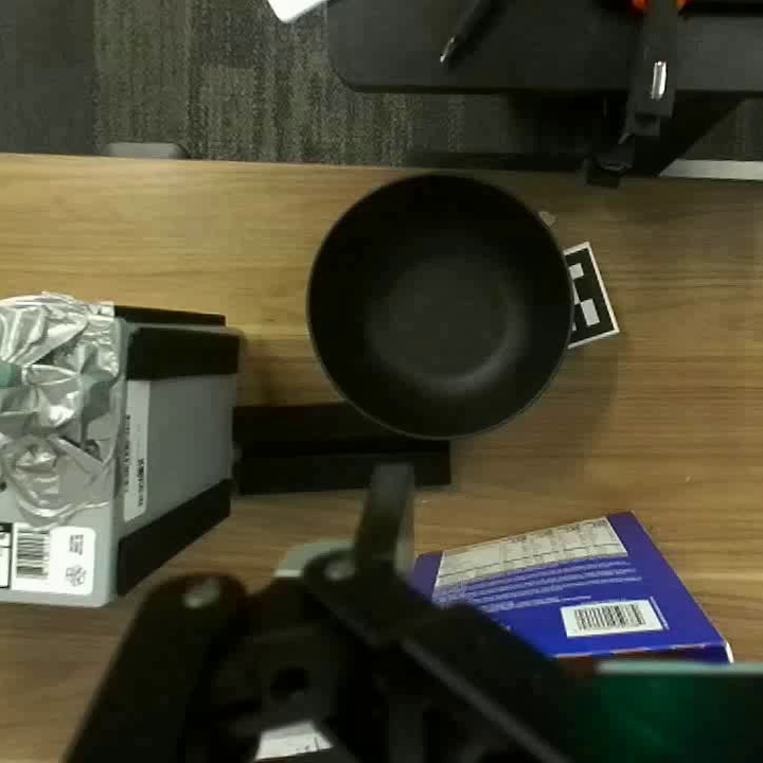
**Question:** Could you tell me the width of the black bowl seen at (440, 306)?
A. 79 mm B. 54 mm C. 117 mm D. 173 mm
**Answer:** D. 173 mm

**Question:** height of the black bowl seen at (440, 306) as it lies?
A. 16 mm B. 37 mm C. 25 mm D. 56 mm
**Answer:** D. 56 mm

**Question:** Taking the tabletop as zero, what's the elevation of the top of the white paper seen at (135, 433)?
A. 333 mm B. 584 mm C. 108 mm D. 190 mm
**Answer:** D. 190 mm

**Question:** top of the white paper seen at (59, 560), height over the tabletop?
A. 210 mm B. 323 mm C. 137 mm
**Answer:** A. 210 mm

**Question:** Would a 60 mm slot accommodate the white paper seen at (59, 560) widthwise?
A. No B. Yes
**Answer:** B. Yes

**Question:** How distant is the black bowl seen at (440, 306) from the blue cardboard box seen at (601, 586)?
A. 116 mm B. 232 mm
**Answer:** B. 232 mm

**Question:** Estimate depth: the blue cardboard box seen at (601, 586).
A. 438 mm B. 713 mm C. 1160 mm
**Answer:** A. 438 mm

